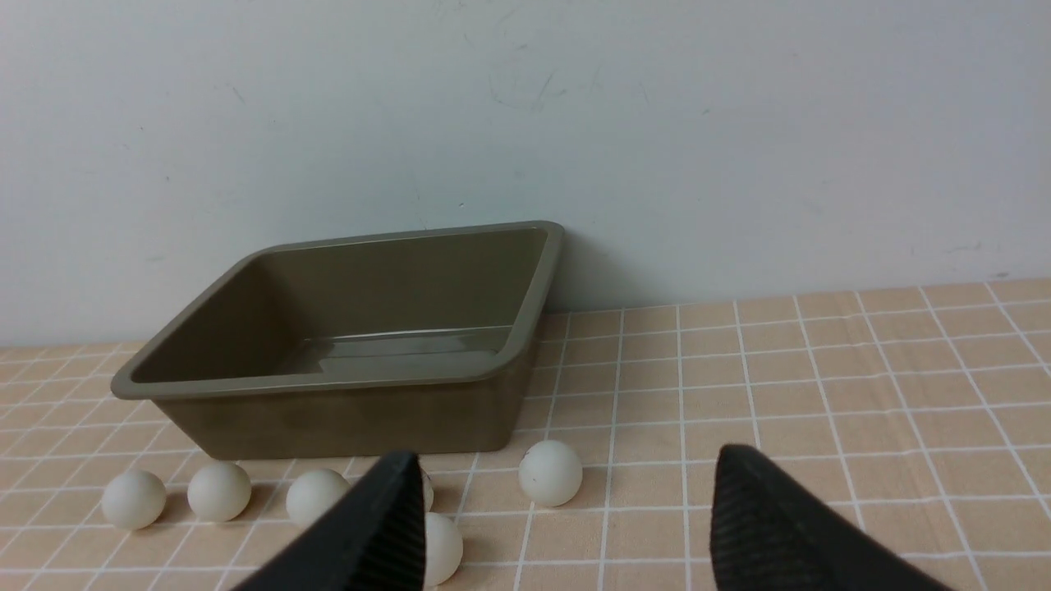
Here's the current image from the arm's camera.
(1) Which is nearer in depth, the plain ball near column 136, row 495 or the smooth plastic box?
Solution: The plain ball
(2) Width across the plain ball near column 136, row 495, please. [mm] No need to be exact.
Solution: Approximately 40 millimetres
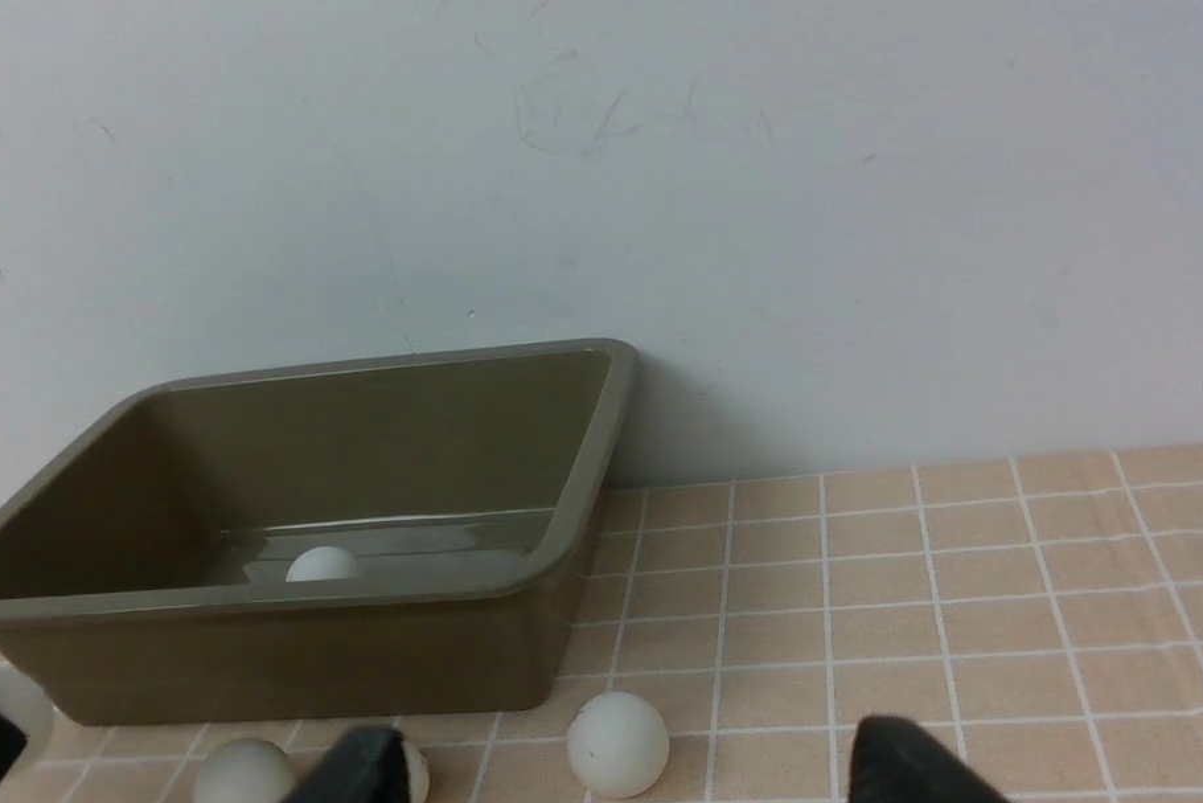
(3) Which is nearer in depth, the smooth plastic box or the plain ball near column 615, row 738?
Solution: The plain ball
